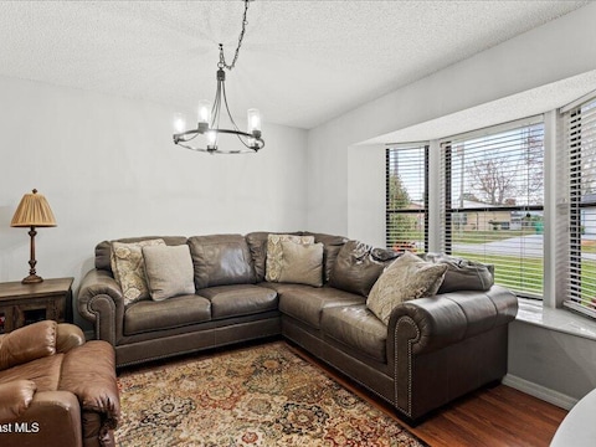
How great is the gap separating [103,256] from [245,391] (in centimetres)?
197

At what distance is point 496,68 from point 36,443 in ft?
11.0

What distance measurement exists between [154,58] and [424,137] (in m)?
2.72

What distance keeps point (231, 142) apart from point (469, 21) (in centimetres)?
285

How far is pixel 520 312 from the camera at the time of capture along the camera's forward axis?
2566 mm

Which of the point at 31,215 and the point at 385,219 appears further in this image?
the point at 385,219

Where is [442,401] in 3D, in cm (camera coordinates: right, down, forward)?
(88, 109, 205)

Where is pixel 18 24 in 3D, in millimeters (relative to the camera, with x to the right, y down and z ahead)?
(-1856, -1321, 2230)

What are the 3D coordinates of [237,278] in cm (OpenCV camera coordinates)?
(-66, 60, 367)

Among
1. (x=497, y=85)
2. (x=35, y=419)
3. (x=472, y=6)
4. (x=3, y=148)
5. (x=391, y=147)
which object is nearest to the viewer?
(x=35, y=419)

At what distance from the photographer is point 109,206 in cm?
348

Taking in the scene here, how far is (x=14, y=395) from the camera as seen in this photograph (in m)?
1.23

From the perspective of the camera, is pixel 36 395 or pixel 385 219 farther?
pixel 385 219

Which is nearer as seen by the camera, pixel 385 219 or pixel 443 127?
pixel 443 127

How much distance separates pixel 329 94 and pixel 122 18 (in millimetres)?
1990

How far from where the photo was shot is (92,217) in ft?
11.1

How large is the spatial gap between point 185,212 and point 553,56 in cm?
354

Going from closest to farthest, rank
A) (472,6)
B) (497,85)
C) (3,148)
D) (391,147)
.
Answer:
(472,6)
(497,85)
(3,148)
(391,147)

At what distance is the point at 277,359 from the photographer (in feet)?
9.51

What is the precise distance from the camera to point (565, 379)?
2.14m

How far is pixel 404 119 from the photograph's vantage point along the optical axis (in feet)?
10.8

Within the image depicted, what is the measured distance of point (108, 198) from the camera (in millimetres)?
3471

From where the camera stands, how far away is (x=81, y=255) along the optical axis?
131 inches
